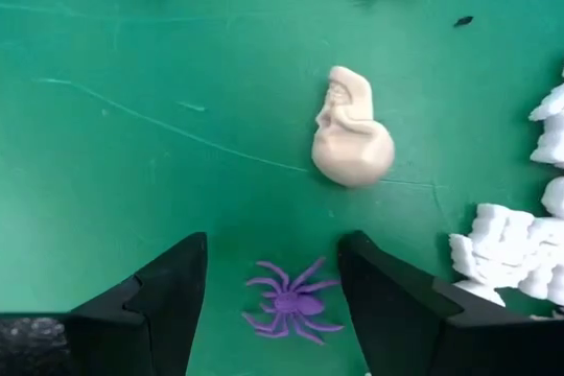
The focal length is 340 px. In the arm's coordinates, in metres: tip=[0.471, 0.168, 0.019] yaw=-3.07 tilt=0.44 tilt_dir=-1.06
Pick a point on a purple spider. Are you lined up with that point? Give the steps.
Purple spider: pixel (297, 304)
Going straight down, the gripper lands at: (271, 246)
Error right in the image: about 0.009 m
Error up in the image: about -0.017 m
Image right, in the arm's axes = (cos(yaw), sin(yaw)) = (cos(-3.07), sin(-3.07)) = (-0.997, -0.072)
Image up, in the arm's axes = (-sin(yaw), cos(yaw)) = (0.072, -0.997)
Move = error right * image right + error up * image up = 0.009 * (-0.997, -0.072) + (-0.017) * (0.072, -0.997) = (-0.010, 0.016) m
New position = tip + move = (0.471, 0.168) + (-0.010, 0.016) = (0.461, 0.184) m
Distance to move = sqrt((-0.010)^2 + 0.016^2) = 0.019 m
Lined up (within 0.02 m)? 0.019 < 0.02, so yes
